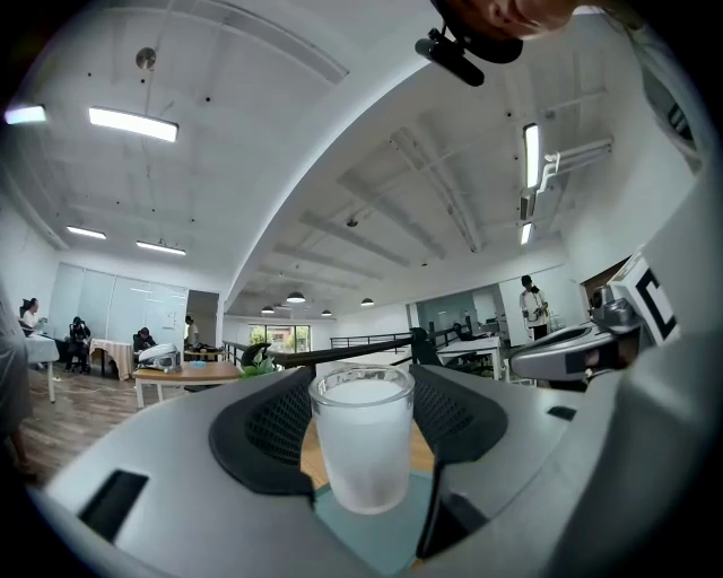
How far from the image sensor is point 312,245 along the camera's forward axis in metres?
4.46

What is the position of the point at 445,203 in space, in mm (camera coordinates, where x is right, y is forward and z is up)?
(1656, 2941, 1617)

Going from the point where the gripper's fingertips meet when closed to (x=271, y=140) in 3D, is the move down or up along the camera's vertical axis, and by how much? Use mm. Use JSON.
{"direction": "up", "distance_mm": 2101}

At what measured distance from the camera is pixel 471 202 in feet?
10.14

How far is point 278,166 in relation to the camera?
222.9 cm

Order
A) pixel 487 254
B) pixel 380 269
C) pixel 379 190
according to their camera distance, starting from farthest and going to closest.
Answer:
pixel 380 269
pixel 487 254
pixel 379 190

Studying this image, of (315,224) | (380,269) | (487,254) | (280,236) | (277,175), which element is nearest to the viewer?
(280,236)

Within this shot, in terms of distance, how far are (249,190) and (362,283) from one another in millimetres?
5811

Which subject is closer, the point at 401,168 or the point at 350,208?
the point at 401,168

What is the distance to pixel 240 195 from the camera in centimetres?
261.9

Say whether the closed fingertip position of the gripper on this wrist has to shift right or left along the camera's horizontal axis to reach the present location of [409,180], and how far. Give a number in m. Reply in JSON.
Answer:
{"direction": "right", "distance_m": 0.871}

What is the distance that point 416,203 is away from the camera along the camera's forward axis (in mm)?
3331

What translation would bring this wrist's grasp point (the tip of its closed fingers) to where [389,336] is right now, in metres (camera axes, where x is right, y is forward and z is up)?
(1.102, 6.339, -1.924)

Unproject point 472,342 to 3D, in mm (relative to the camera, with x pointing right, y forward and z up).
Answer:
(1829, 2424, -921)

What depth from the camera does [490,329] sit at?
486.8 cm

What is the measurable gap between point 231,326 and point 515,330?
397.82 inches

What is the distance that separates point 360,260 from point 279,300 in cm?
408.6

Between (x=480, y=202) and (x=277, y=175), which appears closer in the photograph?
(x=277, y=175)

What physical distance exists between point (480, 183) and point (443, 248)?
2998mm

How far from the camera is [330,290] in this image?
7609 mm

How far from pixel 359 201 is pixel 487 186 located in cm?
258.7

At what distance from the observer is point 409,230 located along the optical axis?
13.320ft

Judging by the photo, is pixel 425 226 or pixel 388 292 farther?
pixel 388 292

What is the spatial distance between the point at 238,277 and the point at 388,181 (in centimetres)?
312.7

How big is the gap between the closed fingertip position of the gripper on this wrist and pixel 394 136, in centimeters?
262.9

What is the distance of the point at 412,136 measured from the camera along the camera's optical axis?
173.1 cm

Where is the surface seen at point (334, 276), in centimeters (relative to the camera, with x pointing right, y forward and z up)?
(-101.5, 666.2, 41.3)
